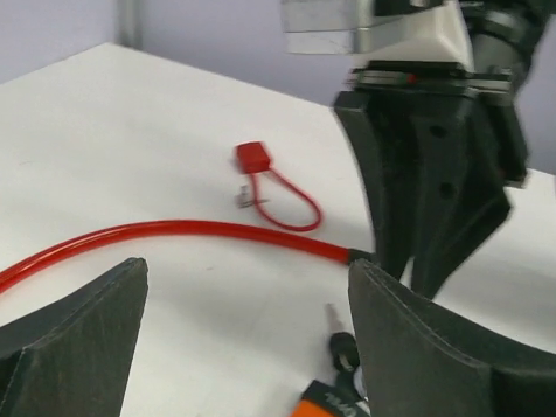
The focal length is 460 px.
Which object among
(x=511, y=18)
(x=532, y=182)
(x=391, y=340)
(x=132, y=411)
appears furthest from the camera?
(x=532, y=182)

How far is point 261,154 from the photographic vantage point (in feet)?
1.61

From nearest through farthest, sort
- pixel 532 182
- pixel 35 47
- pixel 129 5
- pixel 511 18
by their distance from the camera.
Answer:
pixel 511 18, pixel 532 182, pixel 35 47, pixel 129 5

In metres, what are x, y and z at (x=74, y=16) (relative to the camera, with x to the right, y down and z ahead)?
(-0.303, -0.285, 0.658)

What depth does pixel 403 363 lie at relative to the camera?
99 millimetres

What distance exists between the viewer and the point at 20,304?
321mm

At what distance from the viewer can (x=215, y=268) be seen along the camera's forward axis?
37.7 centimetres

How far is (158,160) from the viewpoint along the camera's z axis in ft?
1.61

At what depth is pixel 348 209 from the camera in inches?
18.36

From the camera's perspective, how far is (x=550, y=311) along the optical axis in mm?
394

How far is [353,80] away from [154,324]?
0.22 meters

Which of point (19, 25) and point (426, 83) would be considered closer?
point (426, 83)

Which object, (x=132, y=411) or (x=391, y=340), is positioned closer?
(x=391, y=340)

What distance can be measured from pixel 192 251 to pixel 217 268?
0.095 ft

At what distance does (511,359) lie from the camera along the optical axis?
0.237ft

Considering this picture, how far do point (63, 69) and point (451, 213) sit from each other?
607 millimetres

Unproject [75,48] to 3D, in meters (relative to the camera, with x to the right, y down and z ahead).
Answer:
(-0.312, -0.246, 0.681)

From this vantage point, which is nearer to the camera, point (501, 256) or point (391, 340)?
point (391, 340)

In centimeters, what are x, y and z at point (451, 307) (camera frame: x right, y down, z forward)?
(14.3, 8.2, 38.0)

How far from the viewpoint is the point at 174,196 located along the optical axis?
444 millimetres

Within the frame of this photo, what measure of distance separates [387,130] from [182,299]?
206 mm

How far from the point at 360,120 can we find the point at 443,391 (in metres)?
0.16

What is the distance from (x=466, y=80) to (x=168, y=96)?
48.8cm
